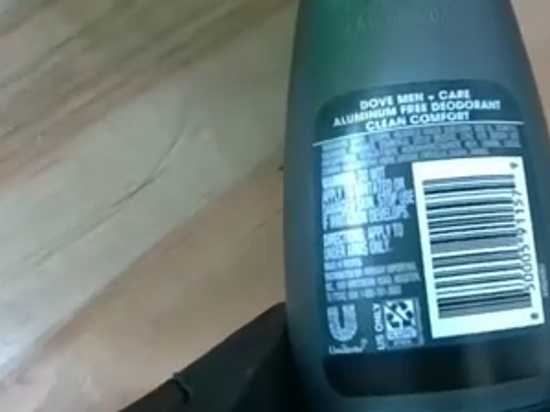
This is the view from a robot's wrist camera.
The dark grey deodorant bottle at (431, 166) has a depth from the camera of 3.0 in.
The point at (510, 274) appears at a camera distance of 2.9 in.
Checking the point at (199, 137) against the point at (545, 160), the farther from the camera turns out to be the point at (199, 137).
